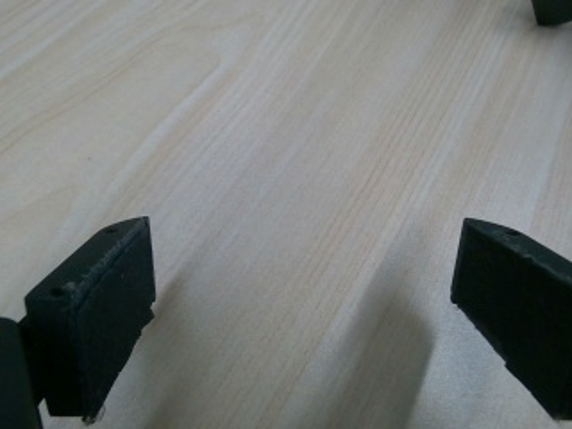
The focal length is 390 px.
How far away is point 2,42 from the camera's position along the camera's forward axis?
0.146 m

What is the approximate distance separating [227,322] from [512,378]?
0.260 feet

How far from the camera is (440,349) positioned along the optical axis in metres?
0.109

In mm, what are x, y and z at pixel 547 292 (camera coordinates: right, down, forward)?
(46, 14, 70)

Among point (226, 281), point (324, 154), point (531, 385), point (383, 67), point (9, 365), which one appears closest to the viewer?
point (9, 365)

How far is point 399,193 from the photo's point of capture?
0.131 m

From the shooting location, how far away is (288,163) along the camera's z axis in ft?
0.433

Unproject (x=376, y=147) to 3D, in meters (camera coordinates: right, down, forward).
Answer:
(0.032, -0.024, 0.138)

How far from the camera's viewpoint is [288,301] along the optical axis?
4.39 inches

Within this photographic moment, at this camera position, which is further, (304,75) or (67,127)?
(304,75)

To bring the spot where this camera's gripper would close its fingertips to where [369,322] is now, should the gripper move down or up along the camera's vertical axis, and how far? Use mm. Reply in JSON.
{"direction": "down", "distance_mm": 23}

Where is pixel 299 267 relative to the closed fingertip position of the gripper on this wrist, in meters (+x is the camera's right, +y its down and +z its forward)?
(-0.001, 0.008, 0.003)

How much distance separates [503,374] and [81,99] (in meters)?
0.161

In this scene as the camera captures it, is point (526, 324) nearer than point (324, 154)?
Yes

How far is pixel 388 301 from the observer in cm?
11.4

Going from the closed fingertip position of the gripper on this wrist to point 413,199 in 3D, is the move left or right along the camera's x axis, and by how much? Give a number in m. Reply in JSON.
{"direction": "right", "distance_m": 0.037}

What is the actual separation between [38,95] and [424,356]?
15.4 cm

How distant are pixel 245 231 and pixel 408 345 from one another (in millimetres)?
57

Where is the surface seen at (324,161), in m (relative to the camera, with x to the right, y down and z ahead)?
(0.013, -0.018, 0.134)

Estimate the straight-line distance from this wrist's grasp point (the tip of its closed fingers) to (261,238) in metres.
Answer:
0.013

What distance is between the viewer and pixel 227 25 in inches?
6.28

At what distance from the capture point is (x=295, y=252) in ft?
0.388

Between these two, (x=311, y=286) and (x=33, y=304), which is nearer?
(x=33, y=304)

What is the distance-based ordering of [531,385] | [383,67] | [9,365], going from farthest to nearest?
[383,67], [531,385], [9,365]

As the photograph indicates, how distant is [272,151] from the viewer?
0.439 ft

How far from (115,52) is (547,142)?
0.167 m
